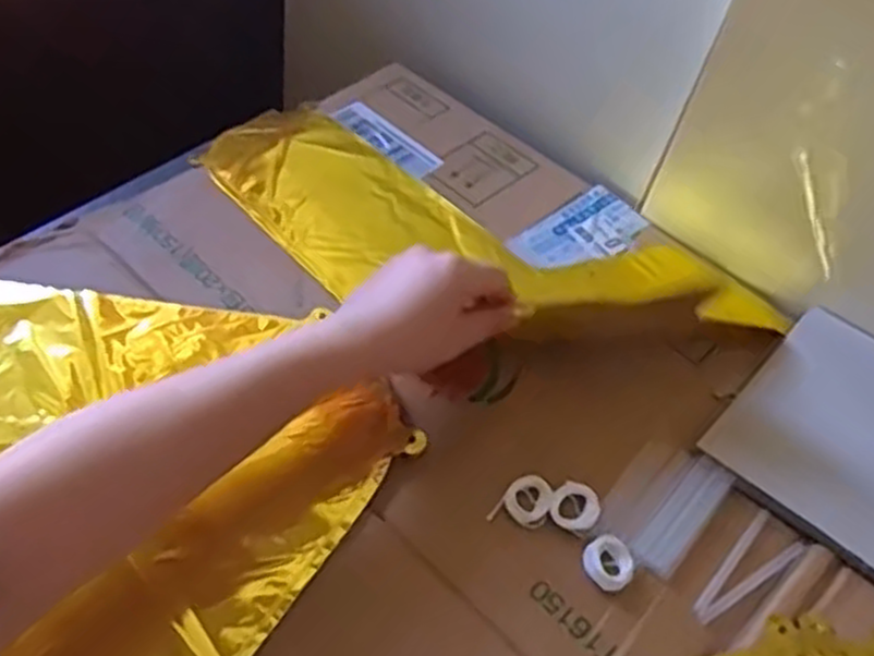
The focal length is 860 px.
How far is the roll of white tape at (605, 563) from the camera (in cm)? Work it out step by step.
Edge pixels: (590, 542), (629, 583)
True span ≈ 3.0 cm
Span in pixels = √((629 − 590)² + (583 − 542)²) = 57 px
Distance from the camera = focal length × true span ÷ span in pixels = 860 × 3.0 ÷ 57 = 45.3 cm
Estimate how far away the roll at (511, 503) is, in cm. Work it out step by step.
Edge pixels: (489, 512), (548, 512)
True span ≈ 3.3 cm
Span in pixels = 548 − 489 = 59 px
Distance from the camera = focal length × true span ÷ span in pixels = 860 × 3.3 ÷ 59 = 48.1 cm
